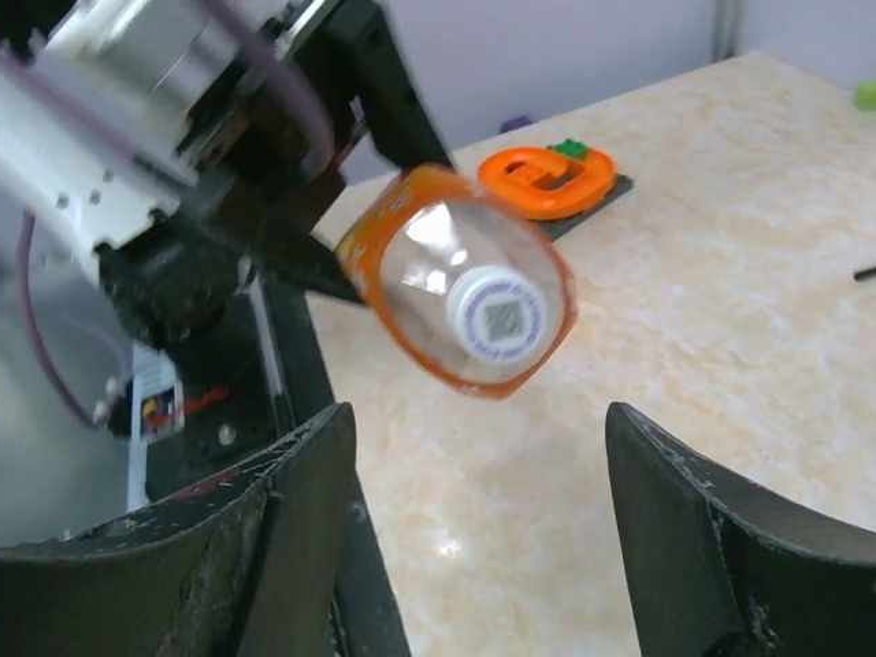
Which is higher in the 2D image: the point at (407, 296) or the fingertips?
The point at (407, 296).
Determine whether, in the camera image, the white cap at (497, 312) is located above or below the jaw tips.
Above.
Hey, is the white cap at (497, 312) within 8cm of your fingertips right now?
Yes.
